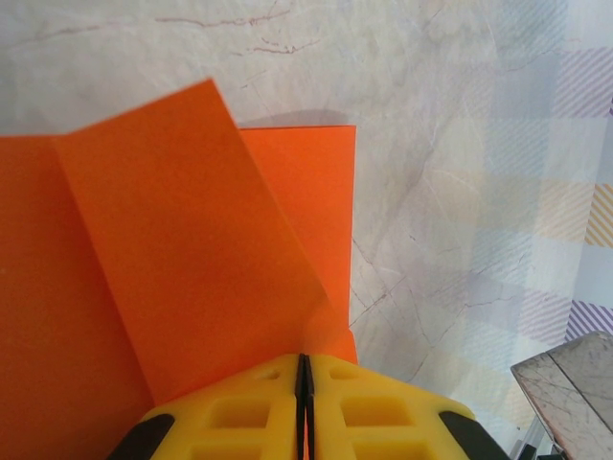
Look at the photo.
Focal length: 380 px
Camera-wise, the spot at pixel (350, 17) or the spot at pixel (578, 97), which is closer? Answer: the spot at pixel (350, 17)
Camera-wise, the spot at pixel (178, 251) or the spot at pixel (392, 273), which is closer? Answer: the spot at pixel (178, 251)
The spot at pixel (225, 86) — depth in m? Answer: 0.068 m
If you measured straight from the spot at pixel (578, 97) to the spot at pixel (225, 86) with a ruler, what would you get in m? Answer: 0.334 m
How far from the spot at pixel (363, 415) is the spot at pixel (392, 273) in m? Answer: 0.060 m
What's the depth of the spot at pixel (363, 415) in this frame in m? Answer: 0.071 m
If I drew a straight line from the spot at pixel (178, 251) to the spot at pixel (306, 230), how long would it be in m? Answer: 0.031 m
